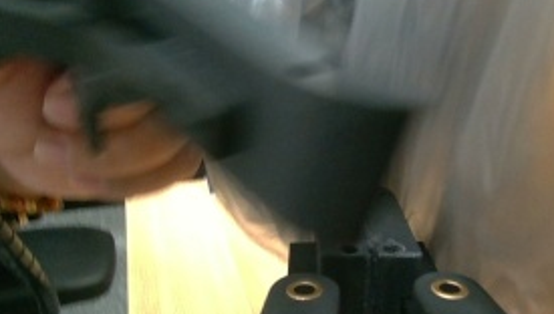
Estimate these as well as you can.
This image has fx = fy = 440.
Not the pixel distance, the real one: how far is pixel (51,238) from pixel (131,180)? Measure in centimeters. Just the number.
28
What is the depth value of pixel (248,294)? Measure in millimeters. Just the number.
322
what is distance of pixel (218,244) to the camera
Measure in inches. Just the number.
15
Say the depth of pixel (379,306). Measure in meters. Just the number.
0.08
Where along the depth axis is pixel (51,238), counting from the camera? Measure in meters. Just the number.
0.38
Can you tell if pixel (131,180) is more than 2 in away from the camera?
Yes.
